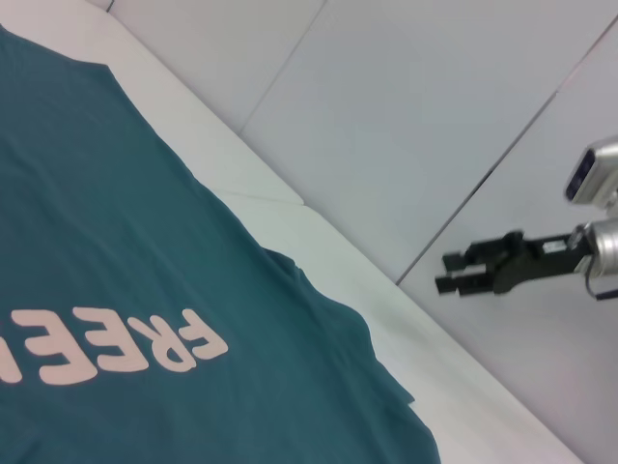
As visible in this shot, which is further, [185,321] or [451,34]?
[451,34]

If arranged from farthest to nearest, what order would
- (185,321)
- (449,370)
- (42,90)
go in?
1. (449,370)
2. (42,90)
3. (185,321)

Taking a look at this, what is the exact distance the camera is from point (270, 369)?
453 millimetres

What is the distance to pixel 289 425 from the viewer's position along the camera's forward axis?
0.41m

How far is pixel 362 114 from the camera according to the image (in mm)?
907

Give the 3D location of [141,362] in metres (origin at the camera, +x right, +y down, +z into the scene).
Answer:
(-0.099, 0.077, 0.363)

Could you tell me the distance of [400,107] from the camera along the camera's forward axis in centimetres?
88.0

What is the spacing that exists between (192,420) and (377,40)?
698 millimetres

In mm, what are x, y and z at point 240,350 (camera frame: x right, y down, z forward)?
(-47, 87, 448)

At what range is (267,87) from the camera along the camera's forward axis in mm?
981

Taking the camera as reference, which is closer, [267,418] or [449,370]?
[267,418]

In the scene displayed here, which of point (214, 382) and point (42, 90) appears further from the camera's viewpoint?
point (42, 90)

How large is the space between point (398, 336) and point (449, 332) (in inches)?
7.03

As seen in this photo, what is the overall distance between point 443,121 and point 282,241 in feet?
1.03

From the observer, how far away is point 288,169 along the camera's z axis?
3.180 feet

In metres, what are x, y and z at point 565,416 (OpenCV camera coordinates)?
(0.350, 0.240, 0.792)

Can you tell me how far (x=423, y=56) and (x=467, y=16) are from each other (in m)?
0.08

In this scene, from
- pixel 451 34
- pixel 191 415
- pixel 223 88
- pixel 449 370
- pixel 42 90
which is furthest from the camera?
pixel 223 88

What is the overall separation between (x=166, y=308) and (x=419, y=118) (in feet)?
1.85

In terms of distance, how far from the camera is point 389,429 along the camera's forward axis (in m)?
0.49

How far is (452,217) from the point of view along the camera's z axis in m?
0.85

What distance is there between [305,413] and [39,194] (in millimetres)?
255

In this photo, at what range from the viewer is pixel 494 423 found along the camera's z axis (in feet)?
2.22
